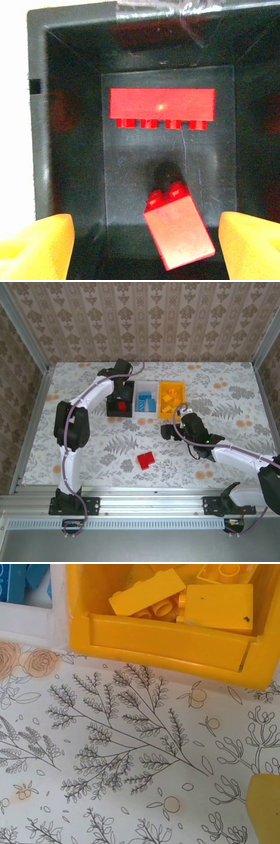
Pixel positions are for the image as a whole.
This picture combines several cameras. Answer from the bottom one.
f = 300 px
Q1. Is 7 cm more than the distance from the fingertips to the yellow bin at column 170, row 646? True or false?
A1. False.

